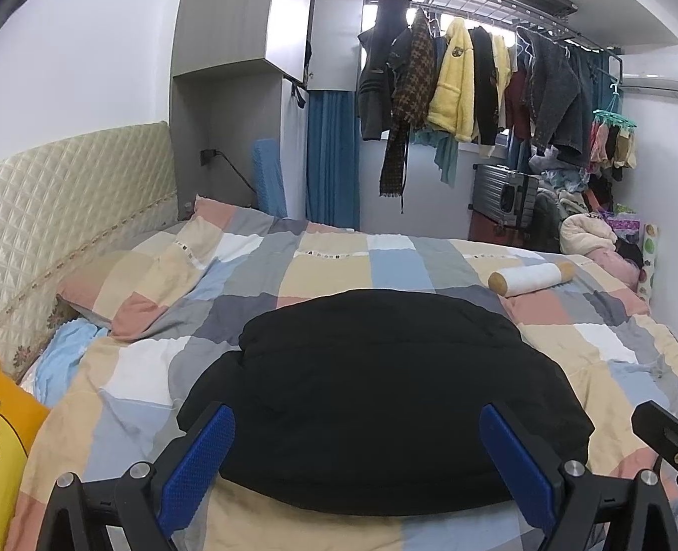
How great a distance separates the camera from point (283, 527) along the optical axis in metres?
0.26

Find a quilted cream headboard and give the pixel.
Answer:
[38, 206]

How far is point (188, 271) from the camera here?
821 mm

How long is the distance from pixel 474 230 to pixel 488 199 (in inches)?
14.44

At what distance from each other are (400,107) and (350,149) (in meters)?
1.07

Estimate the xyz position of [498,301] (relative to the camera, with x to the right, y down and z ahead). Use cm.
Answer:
(41.9, 6.0, 73.0)

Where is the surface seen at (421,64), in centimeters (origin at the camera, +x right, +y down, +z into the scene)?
(35.9, -101.3, 116.7)

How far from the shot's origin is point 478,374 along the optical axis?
1.064 feet

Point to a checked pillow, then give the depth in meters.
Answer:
(163, 276), 0.741 meters

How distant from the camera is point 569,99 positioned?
116.6cm

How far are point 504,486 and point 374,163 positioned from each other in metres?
2.45

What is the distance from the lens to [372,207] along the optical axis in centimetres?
257.7

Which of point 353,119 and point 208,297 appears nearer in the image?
point 208,297

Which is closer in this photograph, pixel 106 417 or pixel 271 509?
pixel 271 509

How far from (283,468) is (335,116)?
2375mm

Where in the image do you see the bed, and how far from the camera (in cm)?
(413, 261), 95.0 cm

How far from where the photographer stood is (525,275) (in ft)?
2.53

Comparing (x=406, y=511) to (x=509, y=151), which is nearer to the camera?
(x=406, y=511)

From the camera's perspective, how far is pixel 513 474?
7.0 centimetres

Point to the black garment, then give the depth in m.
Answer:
(388,401), 0.297 m

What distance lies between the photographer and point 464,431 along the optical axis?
26.8 centimetres
